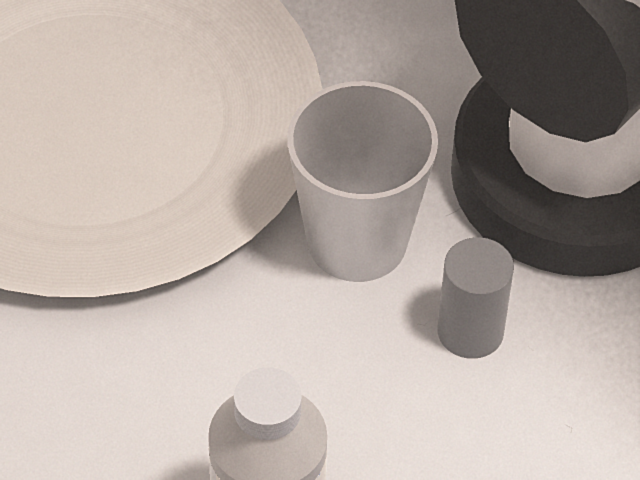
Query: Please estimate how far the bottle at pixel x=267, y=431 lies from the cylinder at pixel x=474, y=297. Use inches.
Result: 6.2
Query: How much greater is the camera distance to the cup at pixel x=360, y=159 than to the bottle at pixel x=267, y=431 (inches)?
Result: 7.2
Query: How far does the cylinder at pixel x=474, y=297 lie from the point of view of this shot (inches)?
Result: 43.3
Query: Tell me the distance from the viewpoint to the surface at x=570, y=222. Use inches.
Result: 45.4
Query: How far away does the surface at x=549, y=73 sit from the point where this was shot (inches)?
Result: 42.2
